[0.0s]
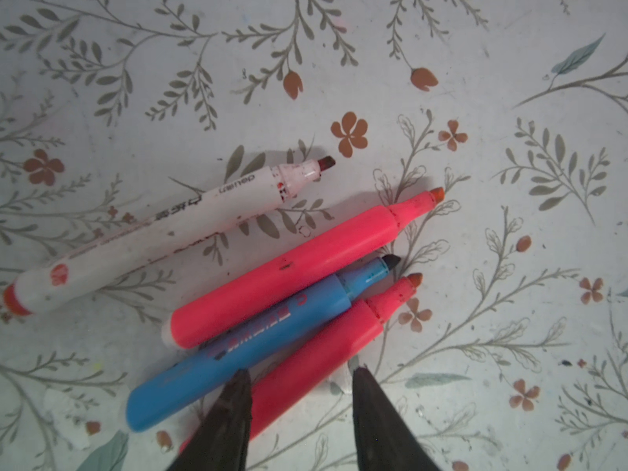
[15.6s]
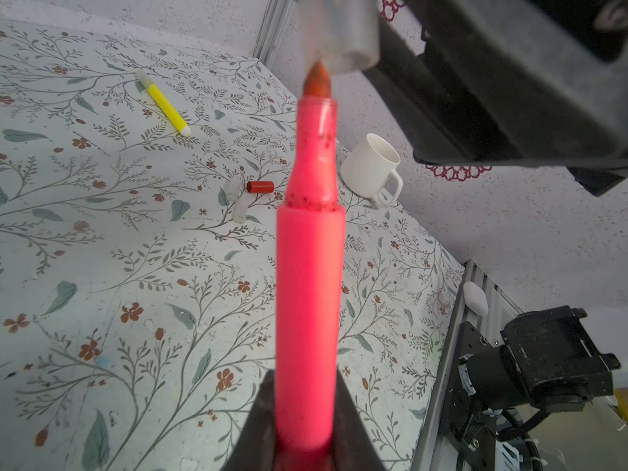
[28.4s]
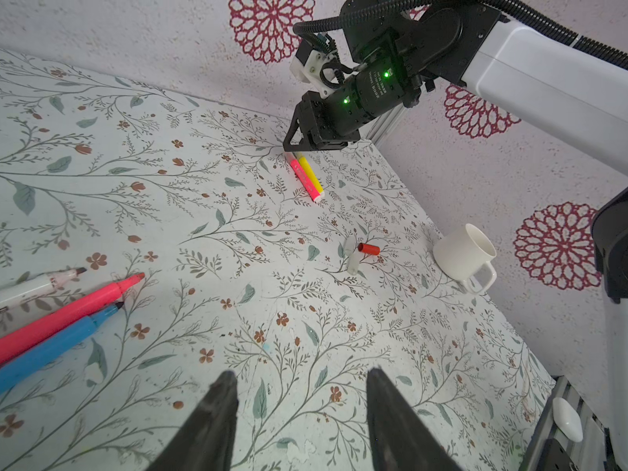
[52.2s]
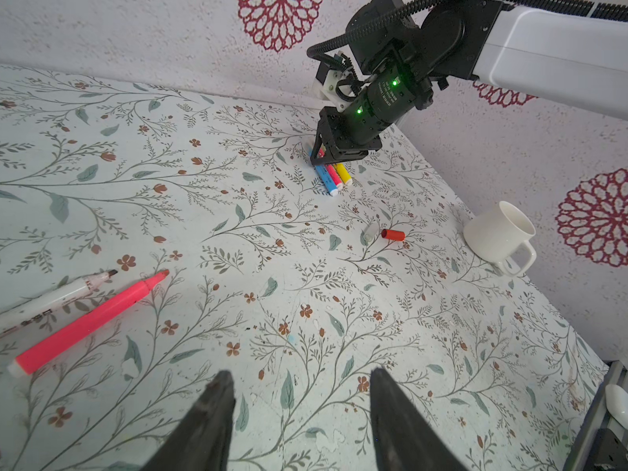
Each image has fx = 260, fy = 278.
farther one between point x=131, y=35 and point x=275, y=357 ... point x=131, y=35
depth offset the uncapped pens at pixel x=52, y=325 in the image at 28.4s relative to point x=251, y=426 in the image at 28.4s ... -42 millimetres
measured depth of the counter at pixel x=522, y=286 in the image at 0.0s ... 123 millimetres
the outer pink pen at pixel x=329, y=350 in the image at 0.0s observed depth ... 104 millimetres
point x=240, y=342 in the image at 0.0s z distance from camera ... 101 millimetres
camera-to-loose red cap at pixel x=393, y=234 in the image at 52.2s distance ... 457 millimetres
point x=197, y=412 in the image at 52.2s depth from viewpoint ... 72 millimetres
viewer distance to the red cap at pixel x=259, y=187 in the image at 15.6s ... 381 millimetres
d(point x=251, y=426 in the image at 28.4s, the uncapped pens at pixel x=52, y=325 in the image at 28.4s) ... 178 millimetres
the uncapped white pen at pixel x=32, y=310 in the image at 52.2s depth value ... 201 millimetres
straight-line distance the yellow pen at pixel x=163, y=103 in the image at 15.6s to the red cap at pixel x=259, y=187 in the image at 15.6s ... 183 millimetres
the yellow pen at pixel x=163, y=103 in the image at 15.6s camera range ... 379 millimetres
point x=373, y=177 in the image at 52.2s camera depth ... 569 millimetres
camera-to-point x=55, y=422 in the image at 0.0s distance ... 108 millimetres
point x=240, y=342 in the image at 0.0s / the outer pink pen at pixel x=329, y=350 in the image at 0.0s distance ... 35 millimetres
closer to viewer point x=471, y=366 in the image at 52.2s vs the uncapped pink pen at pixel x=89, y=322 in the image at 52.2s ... the uncapped pink pen at pixel x=89, y=322 in the image at 52.2s
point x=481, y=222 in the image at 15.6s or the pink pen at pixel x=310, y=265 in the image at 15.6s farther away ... point x=481, y=222 in the image at 15.6s
